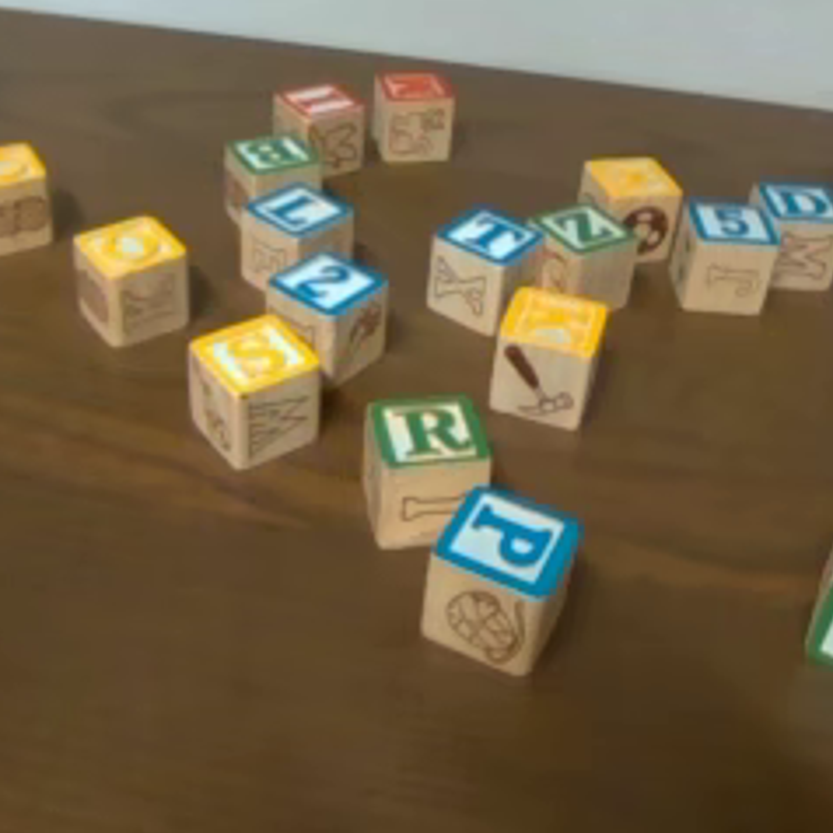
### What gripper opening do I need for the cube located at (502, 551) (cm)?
My estimate is 3.3 cm.

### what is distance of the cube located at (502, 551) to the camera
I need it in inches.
The cube located at (502, 551) sits about 11.0 in away.

